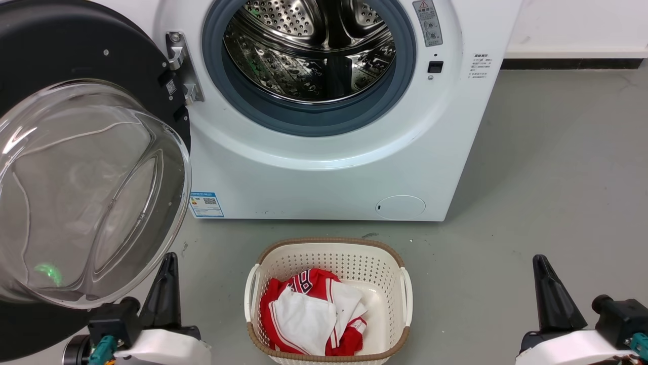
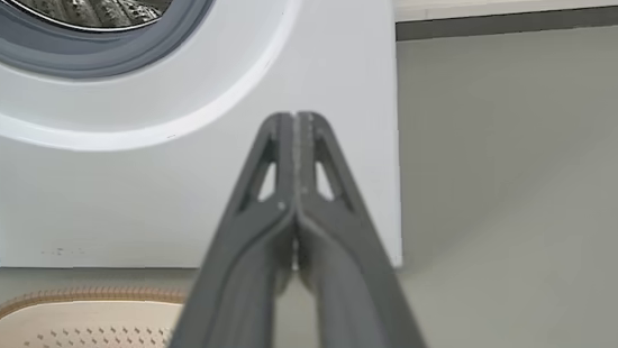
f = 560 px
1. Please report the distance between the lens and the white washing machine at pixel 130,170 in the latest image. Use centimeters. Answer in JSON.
{"value_cm": 61.0}
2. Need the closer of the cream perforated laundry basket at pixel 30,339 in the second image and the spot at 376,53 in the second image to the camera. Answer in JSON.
{"value": "spot at 376,53 in the second image"}
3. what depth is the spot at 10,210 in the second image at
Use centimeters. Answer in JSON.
{"value_cm": 67.5}
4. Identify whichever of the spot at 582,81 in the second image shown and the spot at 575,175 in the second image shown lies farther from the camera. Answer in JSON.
{"value": "spot at 582,81 in the second image shown"}
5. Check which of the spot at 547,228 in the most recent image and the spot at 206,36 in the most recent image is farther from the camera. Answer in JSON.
{"value": "spot at 547,228 in the most recent image"}
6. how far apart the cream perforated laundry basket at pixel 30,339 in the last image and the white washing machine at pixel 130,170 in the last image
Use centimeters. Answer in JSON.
{"value_cm": 19.8}
